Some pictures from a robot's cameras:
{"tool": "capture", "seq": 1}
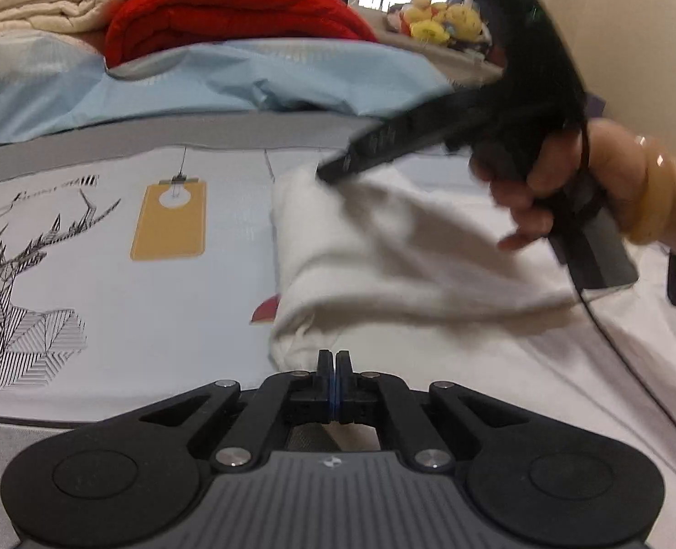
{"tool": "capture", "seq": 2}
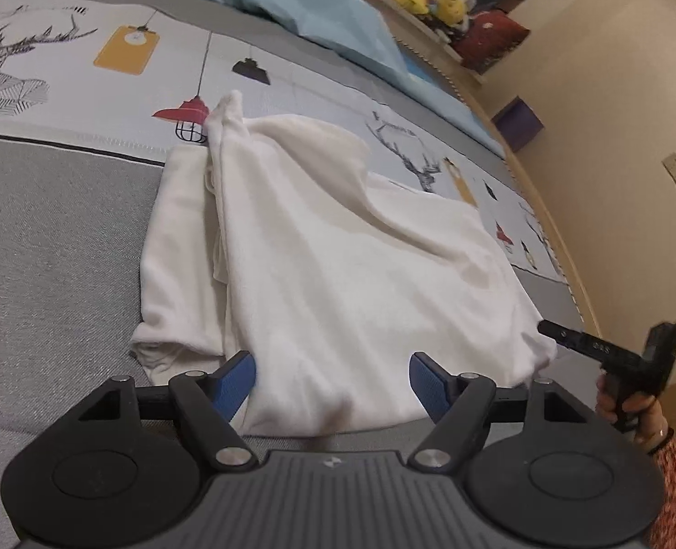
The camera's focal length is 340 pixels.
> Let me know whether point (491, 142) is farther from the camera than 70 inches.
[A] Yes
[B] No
[B]
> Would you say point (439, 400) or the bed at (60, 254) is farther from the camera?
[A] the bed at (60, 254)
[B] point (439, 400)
[A]
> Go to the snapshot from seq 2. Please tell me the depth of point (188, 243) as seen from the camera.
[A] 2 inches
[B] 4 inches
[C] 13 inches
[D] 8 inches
[D]
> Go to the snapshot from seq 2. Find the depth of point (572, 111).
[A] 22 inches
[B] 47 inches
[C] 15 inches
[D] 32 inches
[B]
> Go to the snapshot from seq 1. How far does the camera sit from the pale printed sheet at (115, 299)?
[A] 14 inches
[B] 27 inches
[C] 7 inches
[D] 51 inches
[C]
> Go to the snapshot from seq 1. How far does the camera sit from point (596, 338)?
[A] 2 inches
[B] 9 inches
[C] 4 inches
[B]
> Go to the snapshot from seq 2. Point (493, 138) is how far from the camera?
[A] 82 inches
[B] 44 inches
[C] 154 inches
[B]
